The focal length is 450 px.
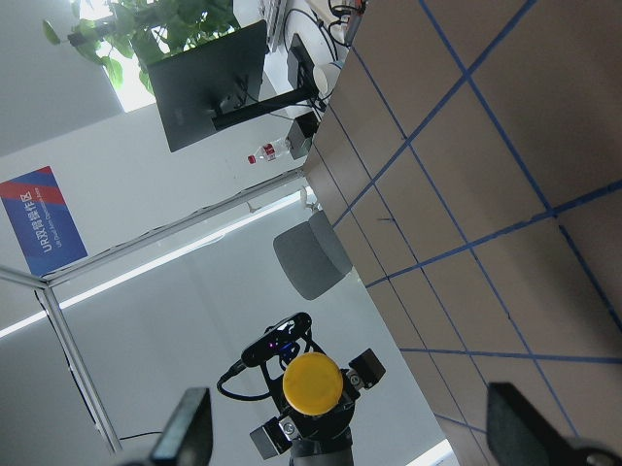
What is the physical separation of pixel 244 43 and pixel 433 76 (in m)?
0.608

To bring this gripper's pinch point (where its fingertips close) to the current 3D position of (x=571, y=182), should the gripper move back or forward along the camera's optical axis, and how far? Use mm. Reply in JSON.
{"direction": "forward", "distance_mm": 433}

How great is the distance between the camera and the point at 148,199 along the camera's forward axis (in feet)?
8.919

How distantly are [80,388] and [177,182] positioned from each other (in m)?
1.631

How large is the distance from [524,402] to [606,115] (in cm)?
50.1

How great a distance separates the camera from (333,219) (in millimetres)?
1537

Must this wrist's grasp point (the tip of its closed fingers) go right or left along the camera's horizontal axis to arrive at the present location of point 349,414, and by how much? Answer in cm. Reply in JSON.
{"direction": "right", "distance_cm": 2.4}

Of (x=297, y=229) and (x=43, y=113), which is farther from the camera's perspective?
(x=43, y=113)

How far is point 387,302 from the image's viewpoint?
1425 millimetres

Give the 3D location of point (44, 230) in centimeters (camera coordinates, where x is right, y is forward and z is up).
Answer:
(-155.0, 260.1, 1.5)

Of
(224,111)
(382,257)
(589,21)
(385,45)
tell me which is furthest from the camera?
(224,111)

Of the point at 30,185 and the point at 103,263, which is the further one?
the point at 30,185

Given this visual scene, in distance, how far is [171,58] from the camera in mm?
1085

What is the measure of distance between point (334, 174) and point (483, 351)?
63.4cm

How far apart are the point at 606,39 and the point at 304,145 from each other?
1108mm

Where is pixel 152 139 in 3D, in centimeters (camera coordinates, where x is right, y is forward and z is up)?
(-98.9, 278.0, 57.7)

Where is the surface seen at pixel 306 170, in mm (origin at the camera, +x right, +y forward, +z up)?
(-22, 1563, 217)

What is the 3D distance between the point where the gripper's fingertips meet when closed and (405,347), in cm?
137.0

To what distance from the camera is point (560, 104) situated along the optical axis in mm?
556

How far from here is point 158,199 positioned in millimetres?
2727

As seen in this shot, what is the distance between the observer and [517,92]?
1.995 feet

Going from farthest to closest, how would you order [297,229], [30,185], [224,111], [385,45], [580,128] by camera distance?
[30,185] → [297,229] → [224,111] → [385,45] → [580,128]

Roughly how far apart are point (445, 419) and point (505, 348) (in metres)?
0.616

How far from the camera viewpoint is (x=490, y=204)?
76.6 cm

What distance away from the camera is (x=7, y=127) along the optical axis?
2.673 metres

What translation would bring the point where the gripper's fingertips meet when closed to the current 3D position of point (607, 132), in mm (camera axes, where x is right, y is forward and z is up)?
(327, 356, 173)

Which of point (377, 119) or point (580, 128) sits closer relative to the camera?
point (580, 128)
